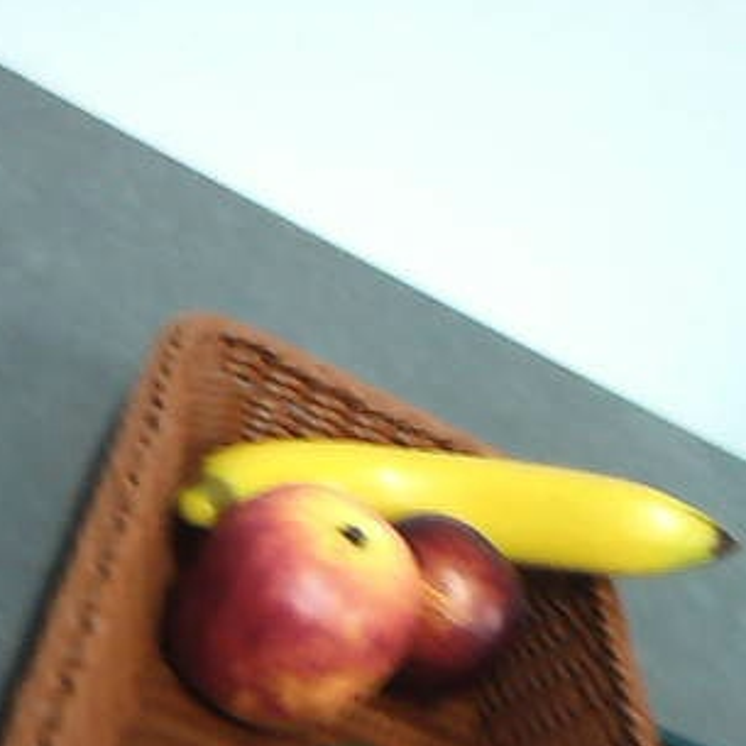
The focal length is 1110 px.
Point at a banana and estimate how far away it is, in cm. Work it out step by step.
Position in the image: (478, 505)
Endpoints: (203, 472), (734, 541)
Span in the image = sqrt((734 - 203)**2 + (541 - 472)**2) = 535 px
Actual span ~ 19.0 cm
Depth = focal length * actual span / span in the image = 1110 * 19.0 / 535 = 39.4 cm
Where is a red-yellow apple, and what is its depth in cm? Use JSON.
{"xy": [294, 602], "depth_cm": 30.9}
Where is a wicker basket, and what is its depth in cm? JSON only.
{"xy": [64, 744], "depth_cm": 24.6}
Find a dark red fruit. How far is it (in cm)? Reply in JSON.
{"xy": [465, 598], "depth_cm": 36.2}
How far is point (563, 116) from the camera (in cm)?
67.5
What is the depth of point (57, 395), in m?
0.445
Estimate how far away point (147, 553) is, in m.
0.327
